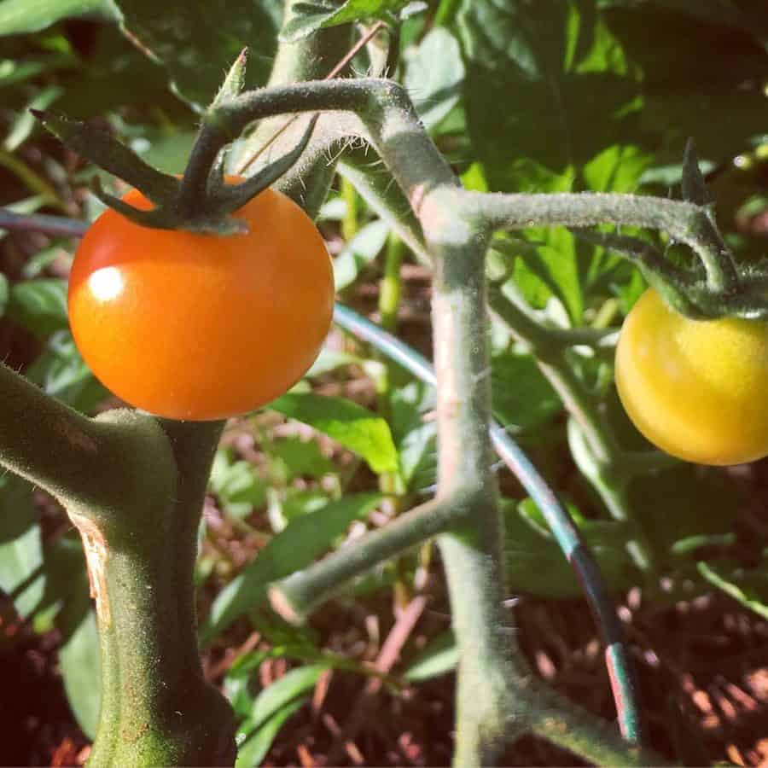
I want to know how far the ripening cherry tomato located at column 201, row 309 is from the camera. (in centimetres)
roughly 14.1cm
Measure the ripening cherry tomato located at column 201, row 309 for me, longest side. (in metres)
roughly 0.029m
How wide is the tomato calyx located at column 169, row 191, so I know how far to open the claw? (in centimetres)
roughly 2.6cm
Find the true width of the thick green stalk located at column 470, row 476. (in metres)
roughly 0.005m
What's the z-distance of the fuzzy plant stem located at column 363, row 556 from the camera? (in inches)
roughly 4.6in
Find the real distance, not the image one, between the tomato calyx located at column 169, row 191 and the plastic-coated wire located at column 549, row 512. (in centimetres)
roughly 7.7cm
